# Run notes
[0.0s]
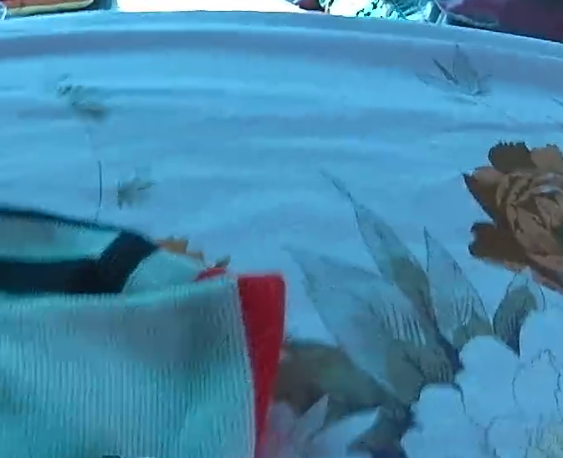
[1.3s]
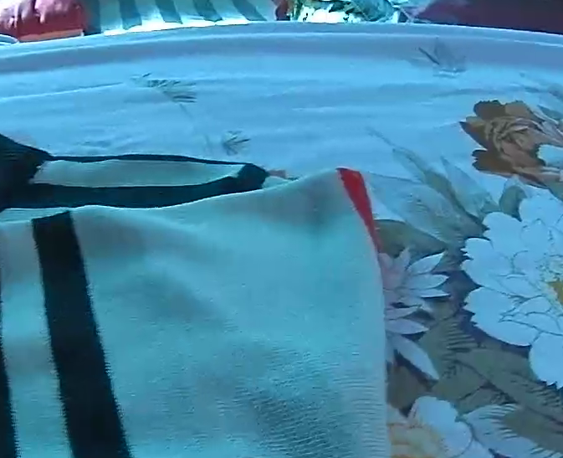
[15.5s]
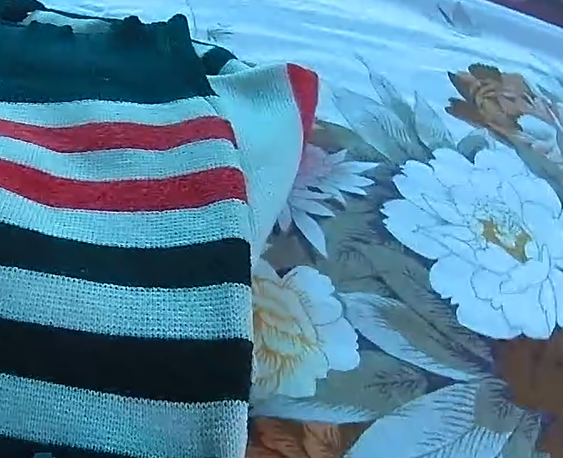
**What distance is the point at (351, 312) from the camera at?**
0.231 m

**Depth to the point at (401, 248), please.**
0.266 m

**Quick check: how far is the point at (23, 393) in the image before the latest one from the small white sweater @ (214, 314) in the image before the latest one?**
0.078 m

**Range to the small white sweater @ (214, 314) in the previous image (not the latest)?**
0.236 m

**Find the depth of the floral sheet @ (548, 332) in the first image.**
0.232 m

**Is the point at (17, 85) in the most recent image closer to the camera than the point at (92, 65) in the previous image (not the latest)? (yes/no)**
Yes

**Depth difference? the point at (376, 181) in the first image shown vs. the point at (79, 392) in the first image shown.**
0.124 m

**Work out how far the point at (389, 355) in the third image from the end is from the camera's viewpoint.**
0.214 m

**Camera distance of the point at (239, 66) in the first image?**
0.367 m

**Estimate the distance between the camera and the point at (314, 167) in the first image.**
0.295 m

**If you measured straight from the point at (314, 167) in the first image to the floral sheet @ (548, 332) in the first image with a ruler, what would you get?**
0.130 m

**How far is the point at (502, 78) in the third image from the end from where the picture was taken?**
0.405 m

